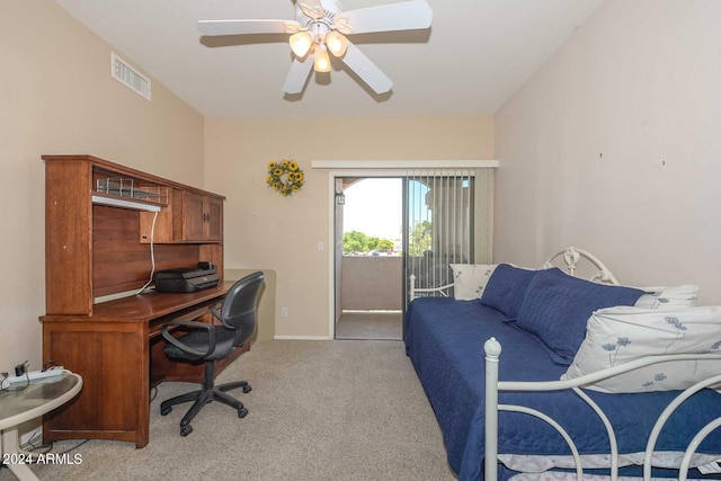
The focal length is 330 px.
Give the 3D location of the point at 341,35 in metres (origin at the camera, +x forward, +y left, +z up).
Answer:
(1.69, 0.09, 1.04)

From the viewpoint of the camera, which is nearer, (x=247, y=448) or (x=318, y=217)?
(x=247, y=448)

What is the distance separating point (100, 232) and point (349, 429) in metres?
2.14

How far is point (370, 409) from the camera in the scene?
7.60 feet

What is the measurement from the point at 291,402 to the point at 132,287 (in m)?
1.54

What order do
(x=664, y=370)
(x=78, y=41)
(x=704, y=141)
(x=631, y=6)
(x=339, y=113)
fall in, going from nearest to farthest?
(x=664, y=370) < (x=704, y=141) < (x=631, y=6) < (x=78, y=41) < (x=339, y=113)

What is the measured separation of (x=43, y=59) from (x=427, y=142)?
10.8 feet

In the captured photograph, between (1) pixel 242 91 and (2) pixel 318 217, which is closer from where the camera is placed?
(1) pixel 242 91

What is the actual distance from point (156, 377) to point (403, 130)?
11.4ft

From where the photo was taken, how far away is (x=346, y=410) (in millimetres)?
2303

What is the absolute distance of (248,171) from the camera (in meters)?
3.96

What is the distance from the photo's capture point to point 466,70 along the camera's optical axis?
285 cm

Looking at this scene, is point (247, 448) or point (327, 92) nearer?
point (247, 448)

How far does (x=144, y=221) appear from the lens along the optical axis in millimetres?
2717

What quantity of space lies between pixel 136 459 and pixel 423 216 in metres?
3.20

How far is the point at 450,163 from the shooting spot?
3811mm

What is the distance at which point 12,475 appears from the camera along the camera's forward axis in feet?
5.39

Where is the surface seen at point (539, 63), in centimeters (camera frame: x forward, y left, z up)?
(273, -146, 144)

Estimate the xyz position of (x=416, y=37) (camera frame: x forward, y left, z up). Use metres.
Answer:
(2.41, -0.40, 1.46)

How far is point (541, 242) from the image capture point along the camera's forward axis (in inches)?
111

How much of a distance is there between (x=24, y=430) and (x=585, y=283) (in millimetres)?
3211

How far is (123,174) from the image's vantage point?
6.84ft

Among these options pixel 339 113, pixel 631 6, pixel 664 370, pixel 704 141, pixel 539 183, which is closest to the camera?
pixel 664 370
